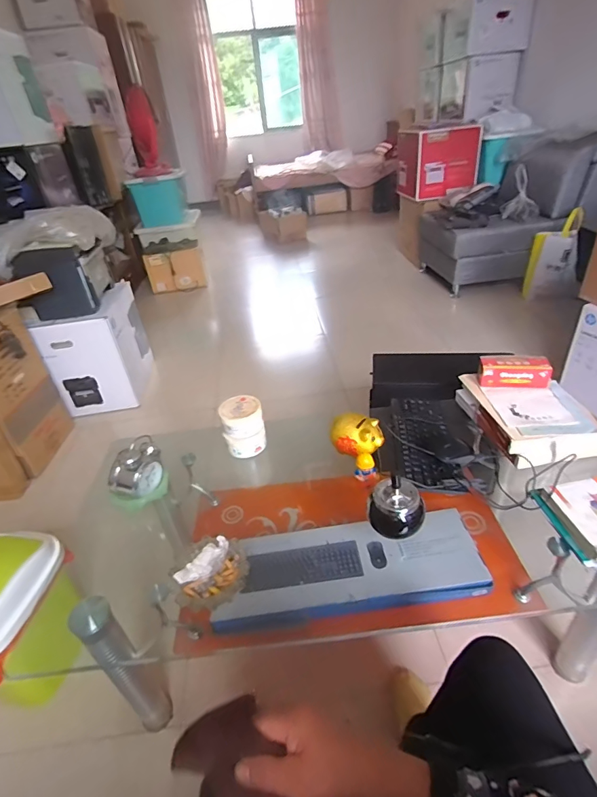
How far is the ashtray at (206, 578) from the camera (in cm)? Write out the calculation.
Edges: (180, 605), (240, 549)
Physical size ≈ 14.2 cm
Apparent size = √((240 - 180)² + (605 - 549)²) = 82 px
Focal length ≈ 410 px
Depth = focal length · physical size / apparent size = 410 · 14.2 / 82 = 71.0 cm
